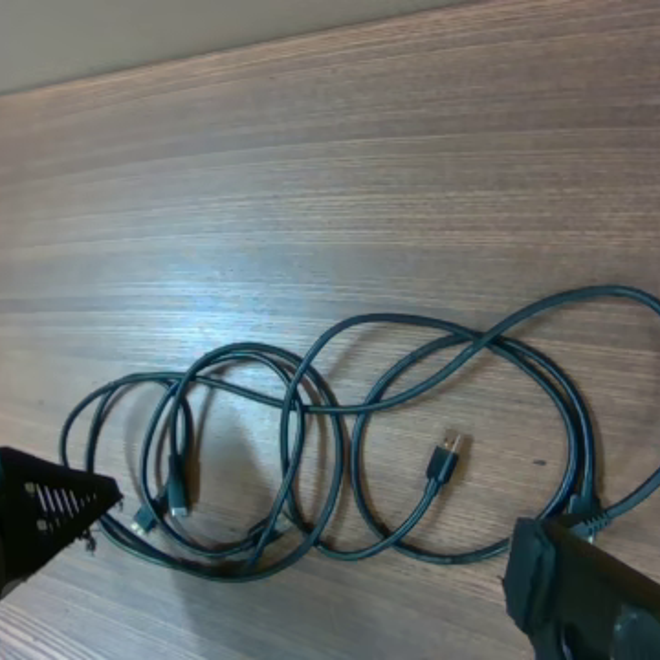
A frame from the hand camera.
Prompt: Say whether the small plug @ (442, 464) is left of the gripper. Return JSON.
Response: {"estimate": false}

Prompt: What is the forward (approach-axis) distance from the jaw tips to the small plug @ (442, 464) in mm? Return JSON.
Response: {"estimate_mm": 214}

